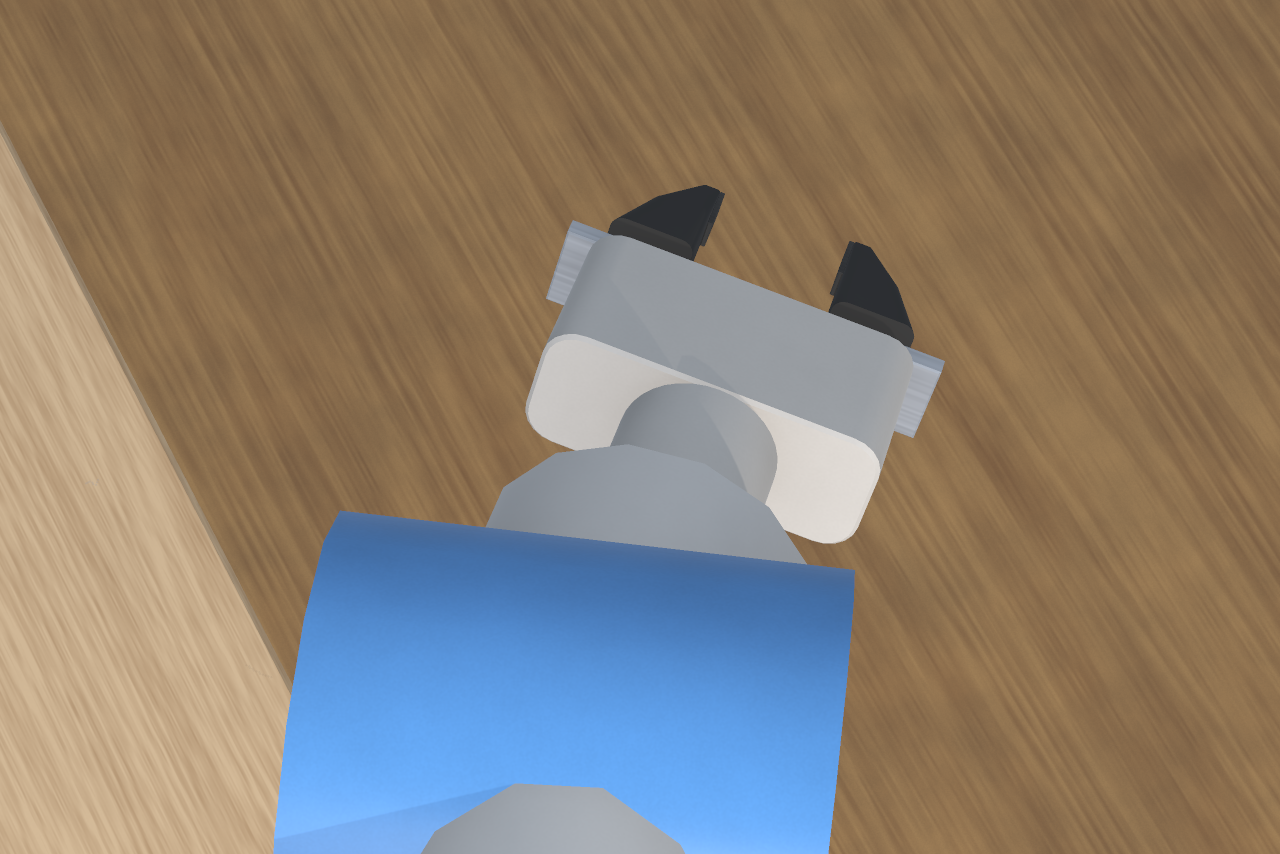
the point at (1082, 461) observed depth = 1.94 m
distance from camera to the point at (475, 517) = 1.92 m
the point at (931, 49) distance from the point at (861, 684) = 0.39 m
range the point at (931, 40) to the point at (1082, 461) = 0.27 m
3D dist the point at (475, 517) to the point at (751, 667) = 1.17 m
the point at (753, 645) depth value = 0.76 m
